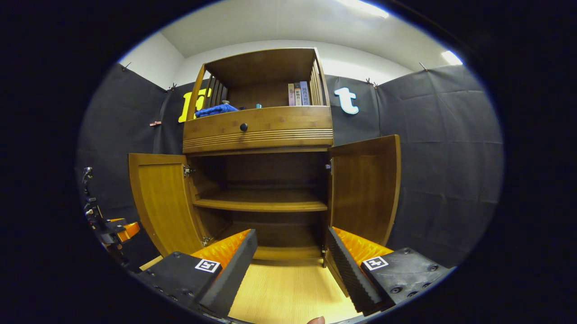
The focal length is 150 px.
Estimate the camera's range to the shoe cabinet at pixel (259, 126). (in metres) A rough figure will do.
I'd estimate 0.44 m.
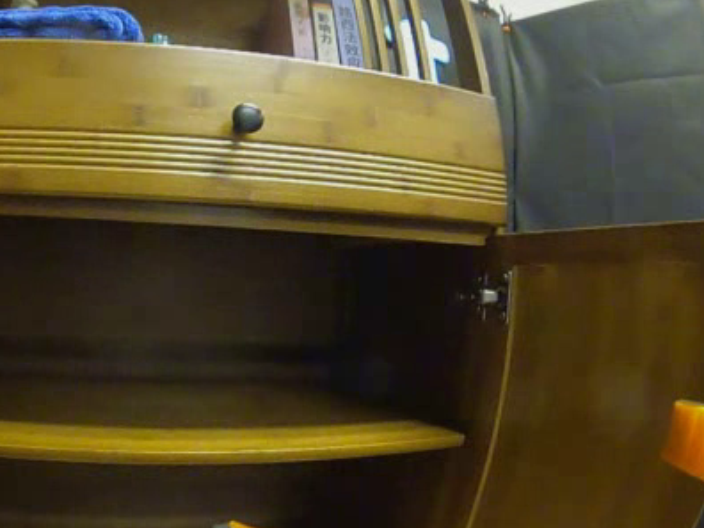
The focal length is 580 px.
Estimate the camera's range to point (203, 299). (in metres) A rough figure will do.
I'd estimate 0.78 m.
